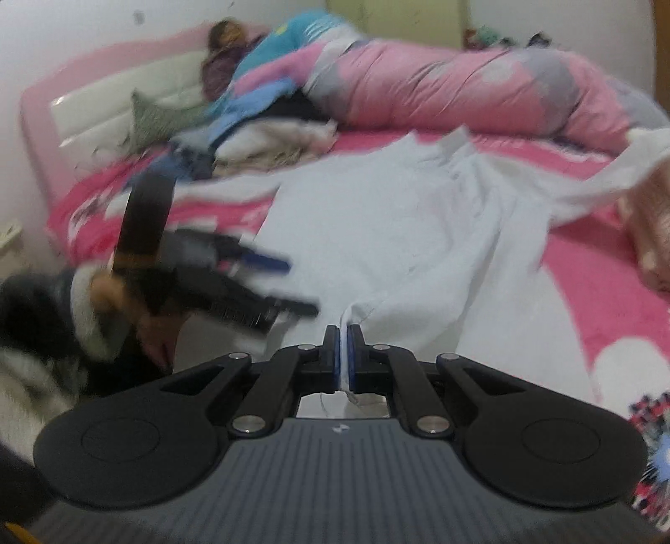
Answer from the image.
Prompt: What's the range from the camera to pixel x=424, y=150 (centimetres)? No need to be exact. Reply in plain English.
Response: The camera is separated from pixel x=424, y=150 by 61 centimetres.

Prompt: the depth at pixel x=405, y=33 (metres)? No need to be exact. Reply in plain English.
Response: The distance from the camera to pixel x=405, y=33 is 1.78 metres.

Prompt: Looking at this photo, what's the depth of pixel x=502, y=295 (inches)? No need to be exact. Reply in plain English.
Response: Looking through the camera, pixel x=502, y=295 is about 10 inches away.

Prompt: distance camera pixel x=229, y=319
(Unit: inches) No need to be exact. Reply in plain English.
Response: The z-distance from the camera to pixel x=229, y=319 is 9 inches.

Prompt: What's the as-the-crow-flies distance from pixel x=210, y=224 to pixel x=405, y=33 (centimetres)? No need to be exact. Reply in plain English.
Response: In the real scene, pixel x=210, y=224 and pixel x=405, y=33 are separated by 217 centimetres, point to point.

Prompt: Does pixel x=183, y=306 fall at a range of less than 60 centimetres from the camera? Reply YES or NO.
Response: YES

